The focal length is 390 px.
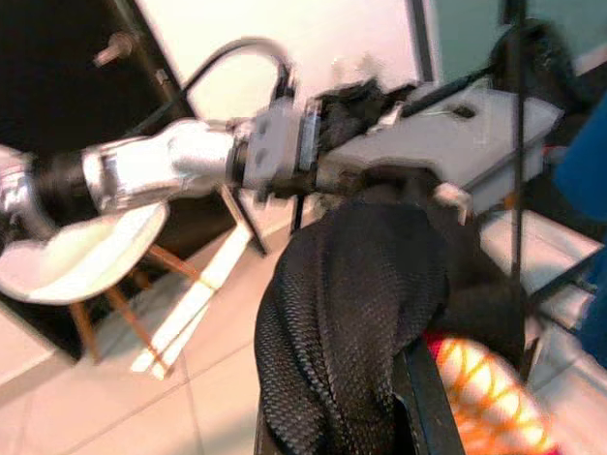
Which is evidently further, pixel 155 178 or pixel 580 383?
pixel 580 383

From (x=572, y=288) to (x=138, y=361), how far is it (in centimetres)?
123.7

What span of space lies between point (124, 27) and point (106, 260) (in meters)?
0.615

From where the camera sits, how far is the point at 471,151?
0.946m

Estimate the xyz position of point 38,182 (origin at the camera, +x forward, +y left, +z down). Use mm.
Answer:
(296, 203, -34)

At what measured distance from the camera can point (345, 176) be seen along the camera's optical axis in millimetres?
288

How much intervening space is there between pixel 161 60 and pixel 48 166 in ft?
2.893

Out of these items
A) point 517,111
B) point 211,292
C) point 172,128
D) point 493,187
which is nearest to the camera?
point 172,128

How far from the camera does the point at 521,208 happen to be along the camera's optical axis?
691mm

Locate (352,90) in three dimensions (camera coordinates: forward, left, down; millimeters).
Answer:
(1175, -148, -415)

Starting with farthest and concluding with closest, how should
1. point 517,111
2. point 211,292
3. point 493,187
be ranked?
point 211,292 > point 493,187 > point 517,111

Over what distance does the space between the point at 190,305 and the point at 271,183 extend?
1.191 meters

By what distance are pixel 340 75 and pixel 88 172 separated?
1051mm

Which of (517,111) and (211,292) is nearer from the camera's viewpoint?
(517,111)

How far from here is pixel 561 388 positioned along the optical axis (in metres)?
0.846

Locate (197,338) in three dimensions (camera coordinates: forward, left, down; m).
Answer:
(1.268, 0.345, 0.357)

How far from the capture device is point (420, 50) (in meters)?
1.291

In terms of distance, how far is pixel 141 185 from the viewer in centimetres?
31.2

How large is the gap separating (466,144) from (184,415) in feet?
3.373

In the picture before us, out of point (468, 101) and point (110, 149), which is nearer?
point (110, 149)

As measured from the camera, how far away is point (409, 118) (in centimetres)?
118.0

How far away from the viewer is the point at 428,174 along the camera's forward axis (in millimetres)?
276

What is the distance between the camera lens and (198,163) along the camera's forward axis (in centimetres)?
30.3
